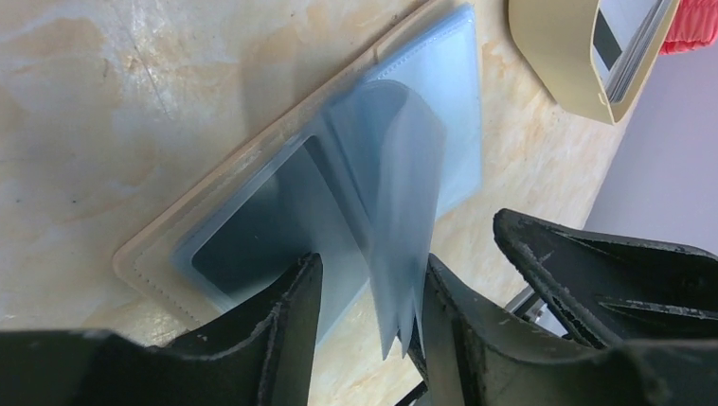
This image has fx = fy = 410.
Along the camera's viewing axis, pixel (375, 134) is 14.1 centimetres out.
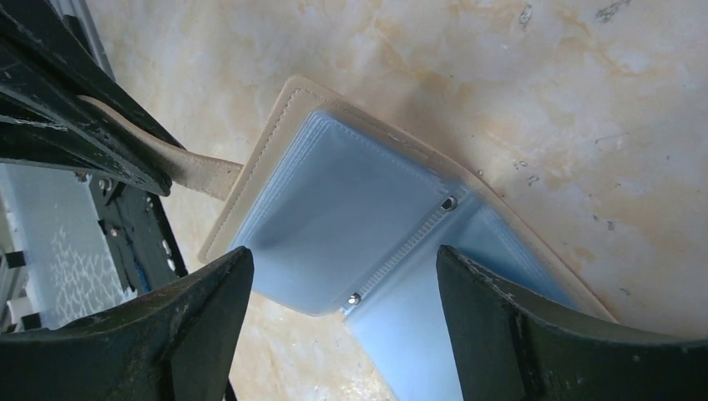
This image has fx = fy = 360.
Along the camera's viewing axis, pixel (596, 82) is 11.6 centimetres out.
